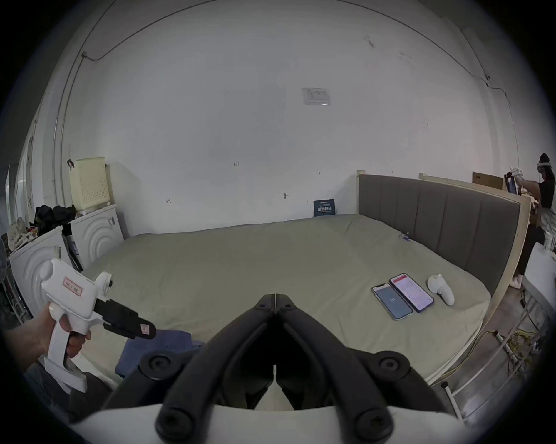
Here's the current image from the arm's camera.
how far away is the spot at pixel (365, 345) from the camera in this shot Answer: 27.2cm
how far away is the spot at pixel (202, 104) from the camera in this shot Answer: 100.6cm
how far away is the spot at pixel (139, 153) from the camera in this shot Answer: 105.3cm
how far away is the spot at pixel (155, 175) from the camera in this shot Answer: 112.9cm
